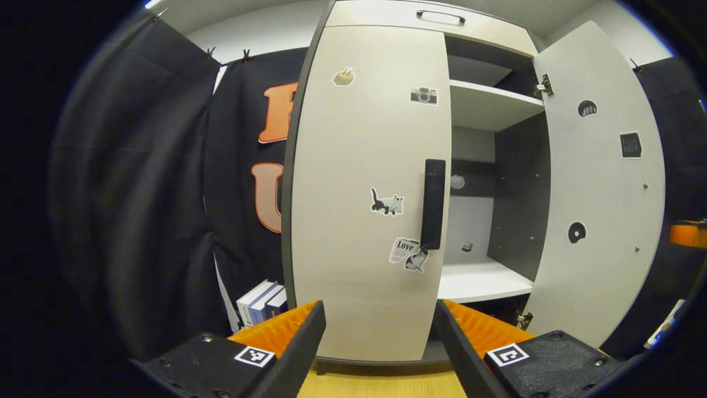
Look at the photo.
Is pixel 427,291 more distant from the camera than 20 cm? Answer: Yes.
